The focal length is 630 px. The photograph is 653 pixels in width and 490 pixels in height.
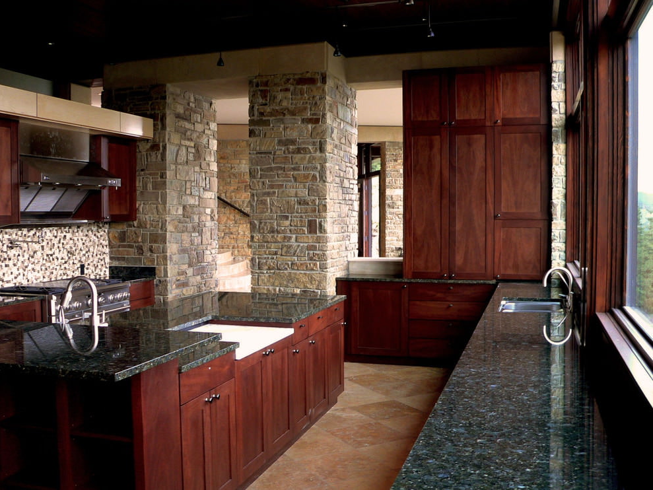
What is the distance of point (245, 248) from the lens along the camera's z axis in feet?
36.1

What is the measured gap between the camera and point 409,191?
19.8 ft

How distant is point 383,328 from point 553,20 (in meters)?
3.18

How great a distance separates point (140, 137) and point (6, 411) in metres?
3.88

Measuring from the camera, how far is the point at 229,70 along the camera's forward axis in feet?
20.1

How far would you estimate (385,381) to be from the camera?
5.68 metres

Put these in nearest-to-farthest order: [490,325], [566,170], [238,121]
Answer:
1. [490,325]
2. [566,170]
3. [238,121]

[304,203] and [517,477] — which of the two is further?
[304,203]

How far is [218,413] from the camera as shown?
2.99m

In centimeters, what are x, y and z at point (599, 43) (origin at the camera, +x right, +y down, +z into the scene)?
(119, -88, 273)

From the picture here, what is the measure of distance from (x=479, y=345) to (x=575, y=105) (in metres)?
2.62

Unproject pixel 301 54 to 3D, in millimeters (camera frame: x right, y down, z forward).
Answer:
(-237, -1798, 5910)

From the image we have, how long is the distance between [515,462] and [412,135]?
15.6ft

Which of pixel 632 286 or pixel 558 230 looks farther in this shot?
pixel 558 230

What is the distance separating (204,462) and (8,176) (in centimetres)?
319

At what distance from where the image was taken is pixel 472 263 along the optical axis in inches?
234

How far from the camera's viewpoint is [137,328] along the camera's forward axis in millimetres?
3062

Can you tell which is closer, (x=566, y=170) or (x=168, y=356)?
(x=168, y=356)

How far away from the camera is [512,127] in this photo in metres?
5.79

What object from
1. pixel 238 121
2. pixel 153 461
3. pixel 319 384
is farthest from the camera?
pixel 238 121

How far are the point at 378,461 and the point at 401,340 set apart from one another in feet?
7.88

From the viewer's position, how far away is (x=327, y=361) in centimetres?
459

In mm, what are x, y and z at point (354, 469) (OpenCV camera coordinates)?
(171, 1350, 3760)
